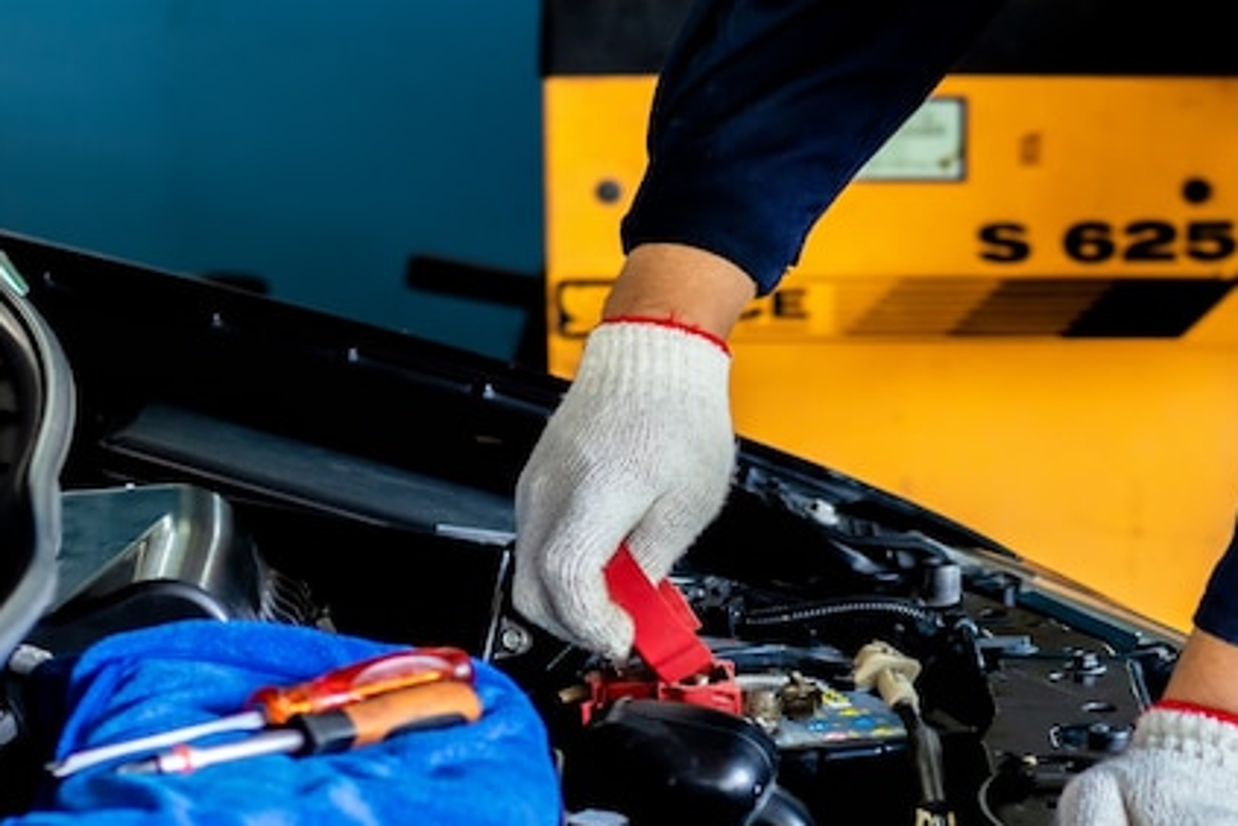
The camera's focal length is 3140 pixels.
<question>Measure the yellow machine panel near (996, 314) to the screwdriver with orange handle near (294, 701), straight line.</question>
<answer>Approx. 2.04 m</answer>
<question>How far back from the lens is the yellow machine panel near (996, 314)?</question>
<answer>Approx. 3.29 m</answer>
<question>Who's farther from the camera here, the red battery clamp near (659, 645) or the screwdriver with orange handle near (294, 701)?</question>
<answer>The red battery clamp</answer>
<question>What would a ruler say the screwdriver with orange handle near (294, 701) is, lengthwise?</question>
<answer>Approx. 0.19 m</answer>
